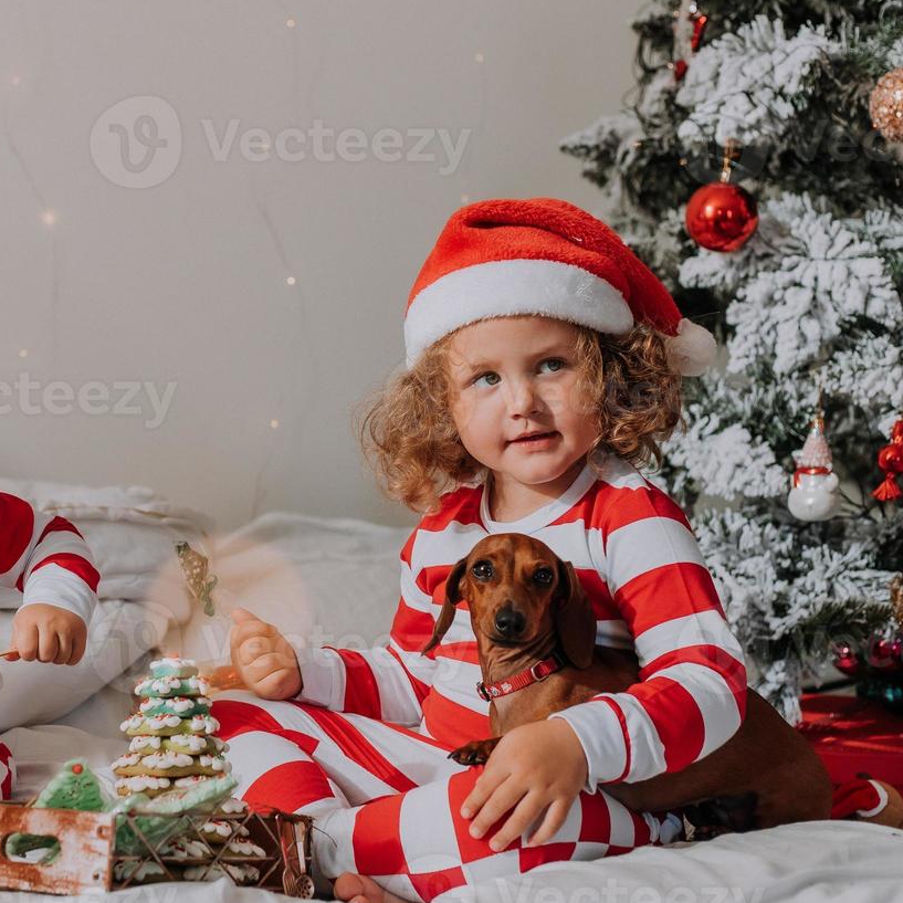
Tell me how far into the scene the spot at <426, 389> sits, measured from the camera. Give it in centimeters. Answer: 142.2 cm
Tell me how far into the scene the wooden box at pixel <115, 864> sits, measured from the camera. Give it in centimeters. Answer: 114.5 cm
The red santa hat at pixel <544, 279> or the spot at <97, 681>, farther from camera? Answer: The spot at <97, 681>
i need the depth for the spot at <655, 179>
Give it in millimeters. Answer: 1911 mm
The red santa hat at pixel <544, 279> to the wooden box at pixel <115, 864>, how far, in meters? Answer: 0.504 m
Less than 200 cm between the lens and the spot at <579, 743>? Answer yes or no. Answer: Yes
